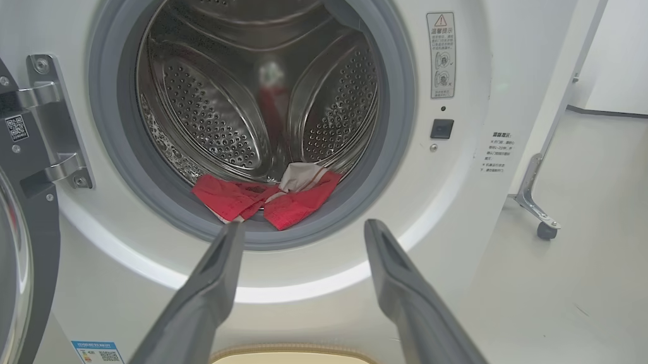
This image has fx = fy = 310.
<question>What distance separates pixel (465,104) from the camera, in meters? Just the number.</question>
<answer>0.339</answer>
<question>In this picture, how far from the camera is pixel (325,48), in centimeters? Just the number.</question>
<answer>61.1</answer>
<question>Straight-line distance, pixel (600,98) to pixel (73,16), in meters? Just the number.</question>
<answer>3.827</answer>
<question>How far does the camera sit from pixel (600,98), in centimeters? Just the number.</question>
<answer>290.5</answer>
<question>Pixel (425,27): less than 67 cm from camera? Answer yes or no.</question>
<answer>yes</answer>
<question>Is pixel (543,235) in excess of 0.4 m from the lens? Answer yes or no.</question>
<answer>yes</answer>
